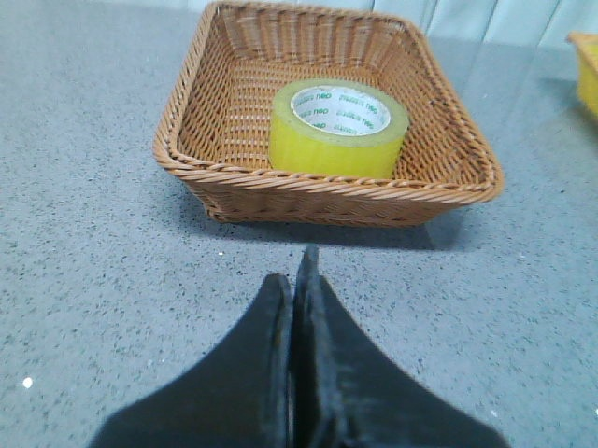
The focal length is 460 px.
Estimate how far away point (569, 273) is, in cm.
34.7
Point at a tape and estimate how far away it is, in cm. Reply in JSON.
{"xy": [312, 135], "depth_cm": 33.1}
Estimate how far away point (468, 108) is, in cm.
54.6
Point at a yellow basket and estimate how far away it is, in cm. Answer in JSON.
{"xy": [584, 49], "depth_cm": 54.5}
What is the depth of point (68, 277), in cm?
29.1
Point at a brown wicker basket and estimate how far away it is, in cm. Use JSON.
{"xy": [249, 49], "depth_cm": 54.5}
